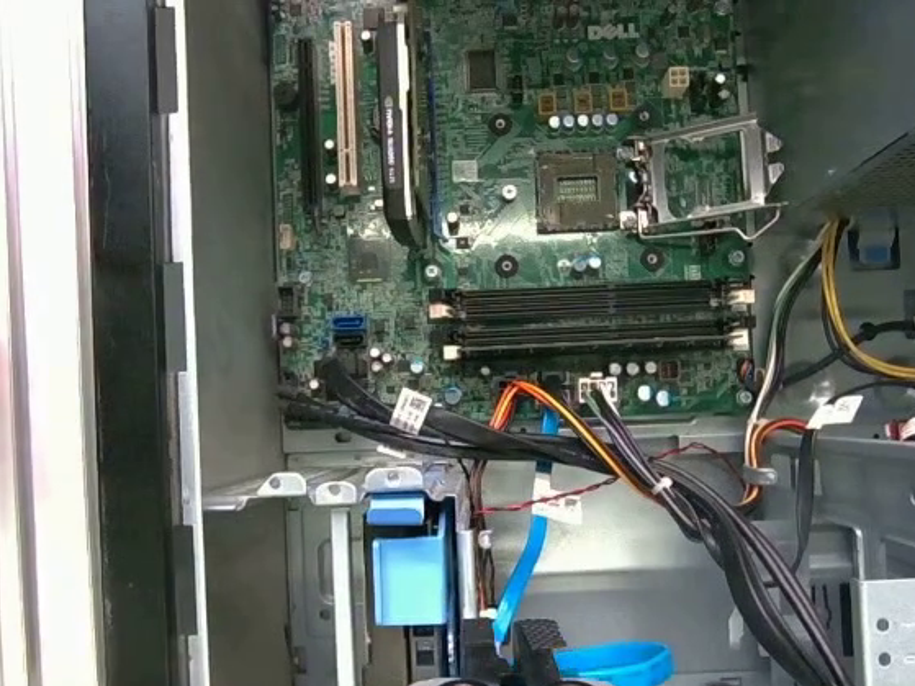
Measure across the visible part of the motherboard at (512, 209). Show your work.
Physical size ≈ 23.6 cm
Endpoints: (277, 209), (745, 209)
Size in the image = 745 - 277 = 468 px
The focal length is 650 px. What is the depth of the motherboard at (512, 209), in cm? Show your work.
Distance = focal length × physical size / size in the image = 650 × 23.6 / 468 = 32.8 cm
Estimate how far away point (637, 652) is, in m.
0.22
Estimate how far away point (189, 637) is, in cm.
18.6
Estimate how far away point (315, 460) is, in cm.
35.0
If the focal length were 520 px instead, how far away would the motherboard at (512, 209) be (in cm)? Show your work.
Distance = focal length × physical size / size in the image = 520 × 23.6 / 468 = 26.2 cm
